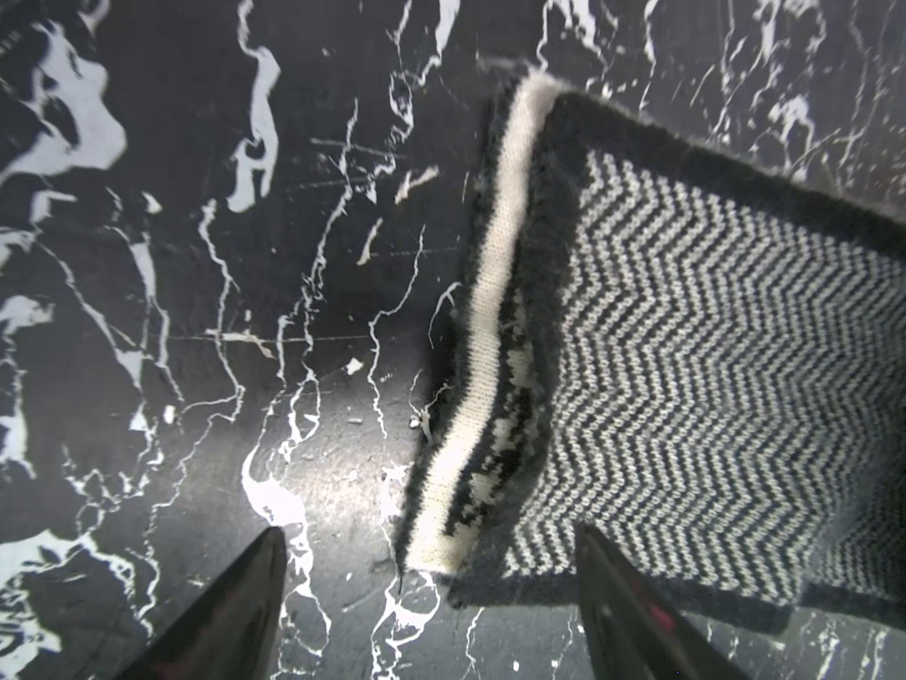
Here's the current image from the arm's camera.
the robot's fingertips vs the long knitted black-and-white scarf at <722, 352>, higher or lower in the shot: lower
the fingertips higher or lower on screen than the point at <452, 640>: higher
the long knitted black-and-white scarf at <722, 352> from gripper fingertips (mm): 173
